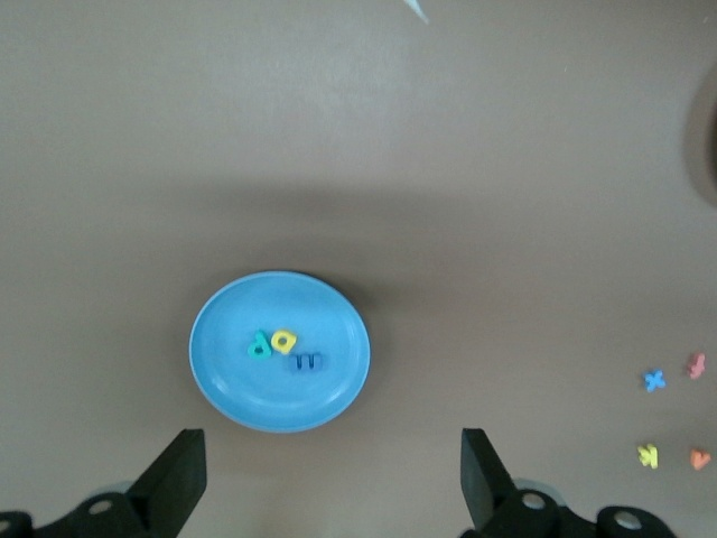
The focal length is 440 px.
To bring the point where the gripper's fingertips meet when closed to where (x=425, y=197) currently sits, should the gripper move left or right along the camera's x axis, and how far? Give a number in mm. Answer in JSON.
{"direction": "right", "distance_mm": 77}

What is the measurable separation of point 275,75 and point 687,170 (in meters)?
0.45

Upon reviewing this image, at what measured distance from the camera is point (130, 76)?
0.40 metres

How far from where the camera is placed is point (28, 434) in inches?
20.36

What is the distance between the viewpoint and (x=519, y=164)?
0.45m

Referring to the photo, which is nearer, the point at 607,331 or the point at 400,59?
the point at 400,59

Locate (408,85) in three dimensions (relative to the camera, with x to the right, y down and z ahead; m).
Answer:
(0.045, -0.184, 0.422)

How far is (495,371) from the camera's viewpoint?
1.745 feet

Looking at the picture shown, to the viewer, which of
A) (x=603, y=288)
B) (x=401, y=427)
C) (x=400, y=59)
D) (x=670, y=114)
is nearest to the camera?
(x=400, y=59)

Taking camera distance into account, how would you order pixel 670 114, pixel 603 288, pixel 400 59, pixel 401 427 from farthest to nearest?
1. pixel 401 427
2. pixel 603 288
3. pixel 670 114
4. pixel 400 59

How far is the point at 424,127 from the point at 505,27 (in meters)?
0.12

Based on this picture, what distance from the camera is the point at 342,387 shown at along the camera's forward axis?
1.670 feet

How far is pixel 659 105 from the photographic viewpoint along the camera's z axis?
443 millimetres

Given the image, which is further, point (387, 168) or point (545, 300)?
point (545, 300)

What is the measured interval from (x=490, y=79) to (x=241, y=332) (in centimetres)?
37.2

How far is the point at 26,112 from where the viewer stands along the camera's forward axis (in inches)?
16.07

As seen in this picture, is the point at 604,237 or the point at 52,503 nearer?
the point at 604,237

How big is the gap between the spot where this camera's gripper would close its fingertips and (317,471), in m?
0.45

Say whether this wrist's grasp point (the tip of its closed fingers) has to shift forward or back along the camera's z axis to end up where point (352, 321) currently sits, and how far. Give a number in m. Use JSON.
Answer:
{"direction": "forward", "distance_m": 0.320}

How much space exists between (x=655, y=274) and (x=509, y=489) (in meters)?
0.50

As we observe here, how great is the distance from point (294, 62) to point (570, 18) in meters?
0.27

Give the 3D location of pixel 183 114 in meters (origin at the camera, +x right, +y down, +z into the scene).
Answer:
(-0.173, -0.154, 0.418)

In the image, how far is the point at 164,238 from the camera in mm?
454

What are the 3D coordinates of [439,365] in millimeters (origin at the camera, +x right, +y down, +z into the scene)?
(94, 111, 524)

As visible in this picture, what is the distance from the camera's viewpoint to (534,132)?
444mm

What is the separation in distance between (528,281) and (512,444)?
0.23 meters

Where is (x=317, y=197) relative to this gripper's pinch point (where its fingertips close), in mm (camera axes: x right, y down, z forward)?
(-36, -141, 287)
